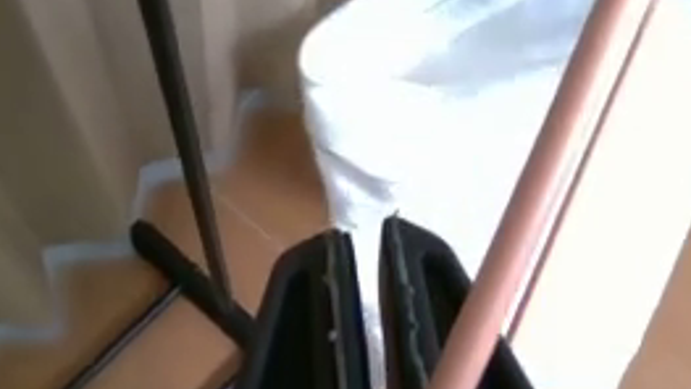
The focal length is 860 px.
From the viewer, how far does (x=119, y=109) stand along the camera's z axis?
42.20 inches

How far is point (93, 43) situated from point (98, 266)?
44.5 cm

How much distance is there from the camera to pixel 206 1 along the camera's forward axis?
1027 millimetres

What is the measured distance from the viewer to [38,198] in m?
1.080

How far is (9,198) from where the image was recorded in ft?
3.410

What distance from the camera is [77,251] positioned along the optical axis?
4.135 ft

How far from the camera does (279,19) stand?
46.47 inches

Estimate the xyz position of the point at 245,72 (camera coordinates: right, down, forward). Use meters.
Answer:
(-0.143, -0.168, 1.216)

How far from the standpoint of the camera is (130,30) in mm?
981

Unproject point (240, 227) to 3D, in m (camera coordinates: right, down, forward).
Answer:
(-0.166, 0.052, 1.319)

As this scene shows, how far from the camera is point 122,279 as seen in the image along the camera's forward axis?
50.08 inches

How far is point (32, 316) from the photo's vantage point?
1.204 metres

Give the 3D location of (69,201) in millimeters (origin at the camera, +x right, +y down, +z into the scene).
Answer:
(-371, 9, 1130)
